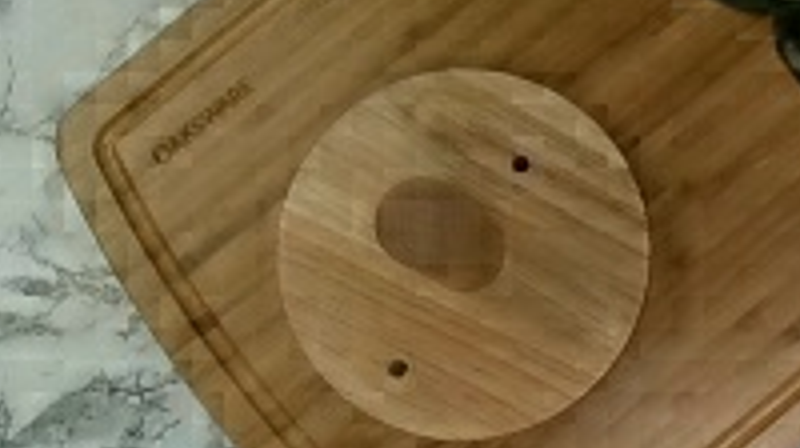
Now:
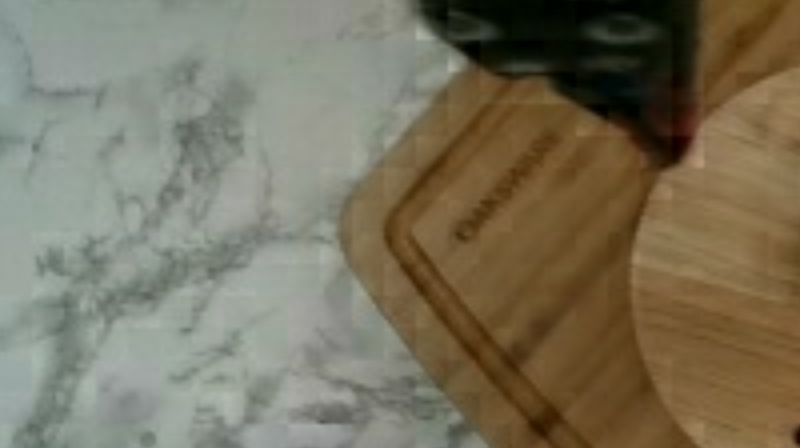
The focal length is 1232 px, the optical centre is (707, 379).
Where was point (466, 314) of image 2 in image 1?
[151, 223]
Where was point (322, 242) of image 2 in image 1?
[47, 141]
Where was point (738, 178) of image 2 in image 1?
[381, 152]
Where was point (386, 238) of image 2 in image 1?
[94, 149]
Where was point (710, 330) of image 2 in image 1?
[337, 271]
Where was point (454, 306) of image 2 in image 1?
[142, 215]
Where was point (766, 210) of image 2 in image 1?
[398, 183]
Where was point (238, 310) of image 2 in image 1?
out of view
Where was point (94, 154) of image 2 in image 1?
out of view
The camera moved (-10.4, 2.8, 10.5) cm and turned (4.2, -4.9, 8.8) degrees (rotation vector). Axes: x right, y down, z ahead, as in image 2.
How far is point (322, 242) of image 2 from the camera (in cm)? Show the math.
Same point in image 1: (47, 141)
Lens distortion: small
With the camera's turn undone = (47, 141) rotated by (-4.2, 4.9, -8.8) degrees = (161, 331)
Parallax in x = 161 - 322 = -161 px
Pixels from centre = 161 - 707 = -546 px
Depth = (focal length * move right - pixels from centre * move ahead) / parallax = (1232 * (-10.4) - (-546) * 10.5) / (-161) = (-12812.8 - (-5733)) / (-161) = -7079.8 / (-161) = 44.0 cm
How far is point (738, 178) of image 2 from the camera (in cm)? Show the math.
Same point in image 1: (381, 152)
Lens distortion: small
With the camera's turn undone = (381, 152) rotated by (-4.2, 4.9, -8.8) degrees = (471, 290)
Parallax in x = 471 - 738 = -267 px
Pixels from centre = 471 - 707 = -236 px
Depth = (focal length * move right - pixels from centre * move ahead) / parallax = (1232 * (-10.4) - (-236) * 10.5) / (-267) = (-12812.8 - (-2478)) / (-267) = -10334.8 / (-267) = 38.7 cm
